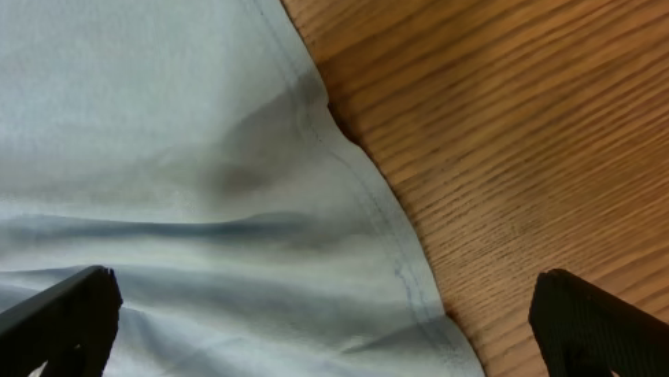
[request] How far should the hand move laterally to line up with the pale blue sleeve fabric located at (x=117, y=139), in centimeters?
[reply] Left 9.7cm.
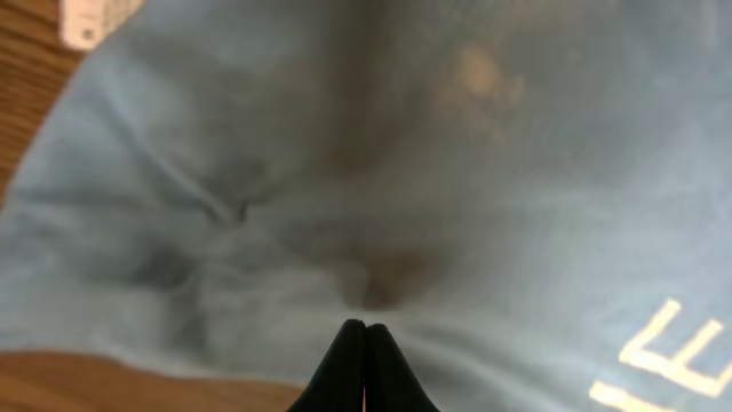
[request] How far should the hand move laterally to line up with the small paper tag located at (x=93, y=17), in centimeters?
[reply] Left 6.4cm.
